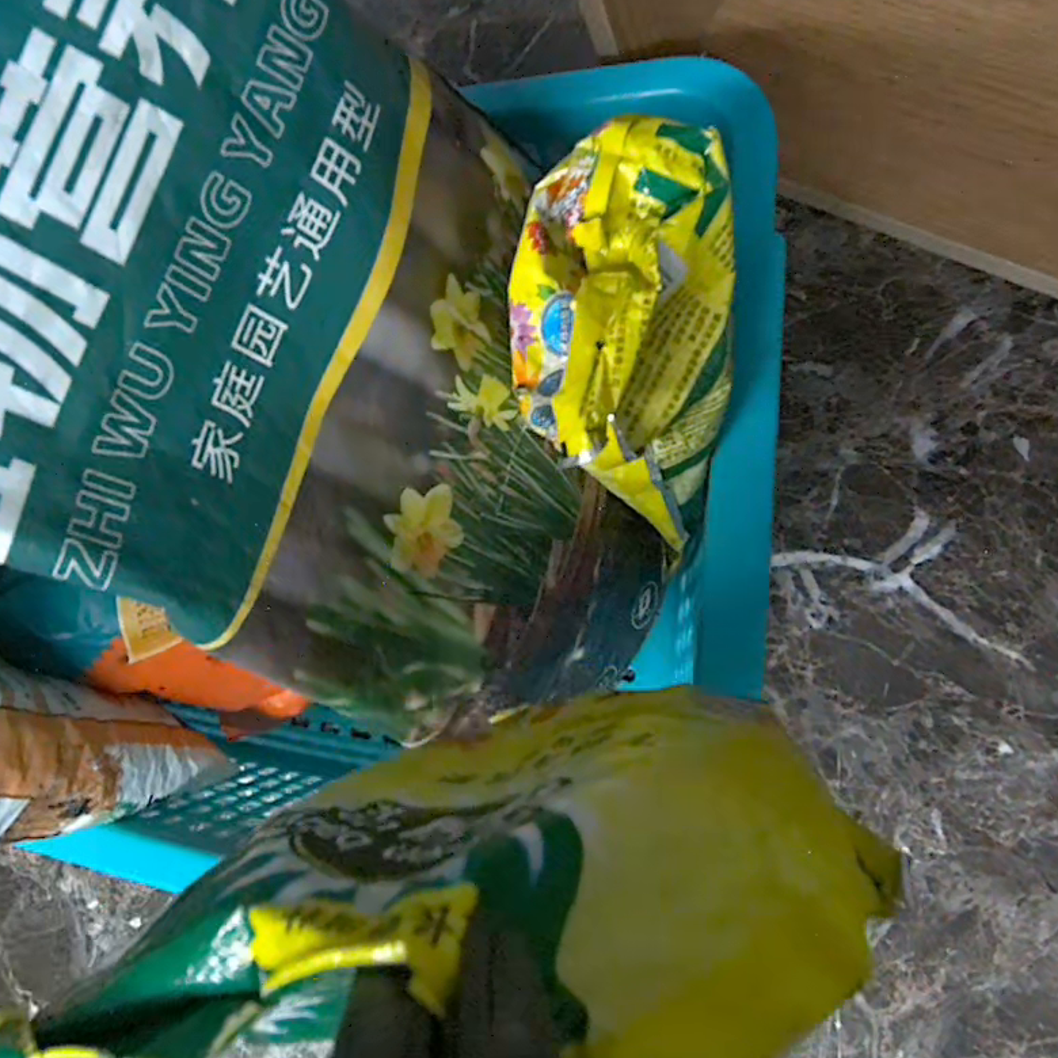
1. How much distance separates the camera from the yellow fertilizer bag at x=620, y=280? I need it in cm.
Depth: 21.3 cm.
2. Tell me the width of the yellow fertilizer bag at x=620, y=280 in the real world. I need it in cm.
Something like 5.4 cm.
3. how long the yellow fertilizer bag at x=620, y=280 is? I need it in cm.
I'd put the yellow fertilizer bag at x=620, y=280 at 9.3 cm.
